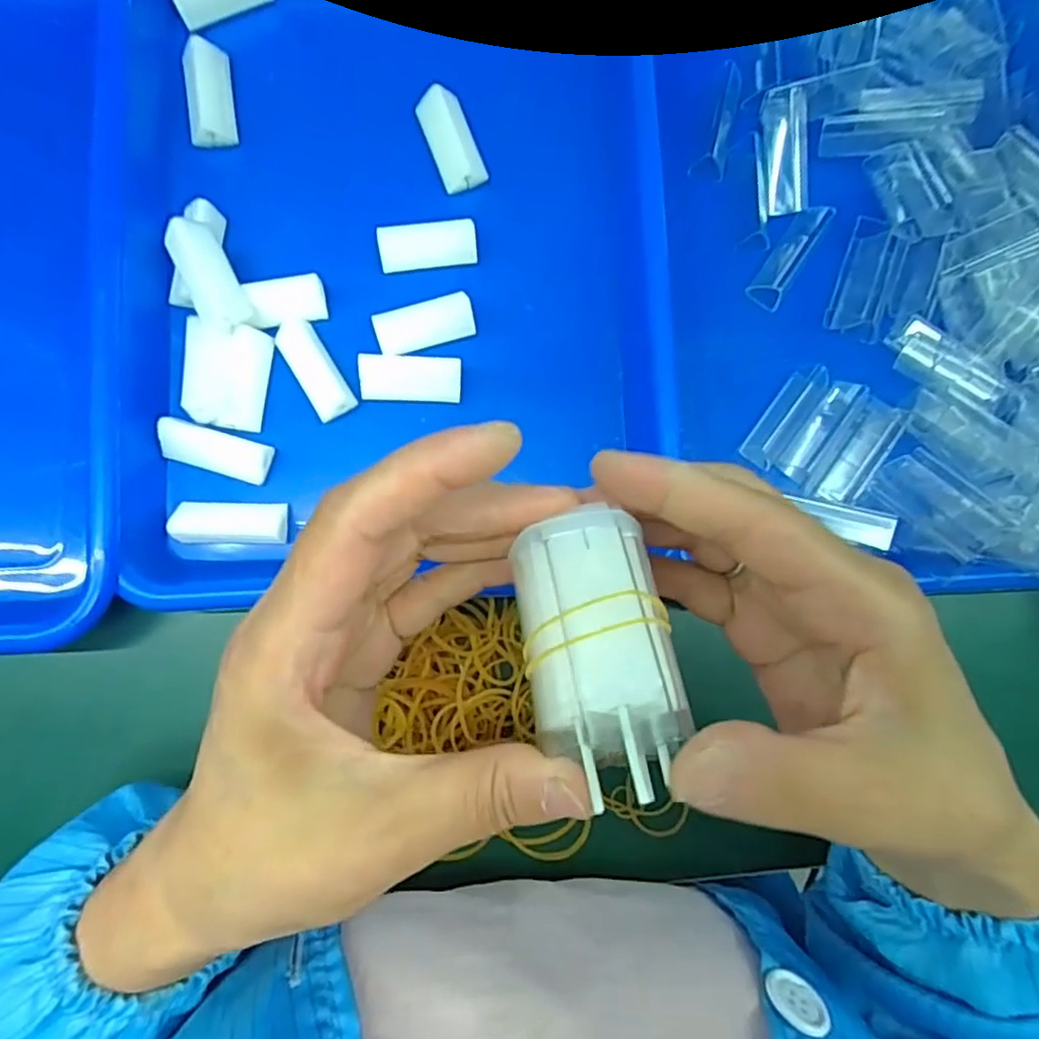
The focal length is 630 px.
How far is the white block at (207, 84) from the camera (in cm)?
29.9
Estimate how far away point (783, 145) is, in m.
0.32
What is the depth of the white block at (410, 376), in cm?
29.1
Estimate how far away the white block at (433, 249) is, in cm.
29.9
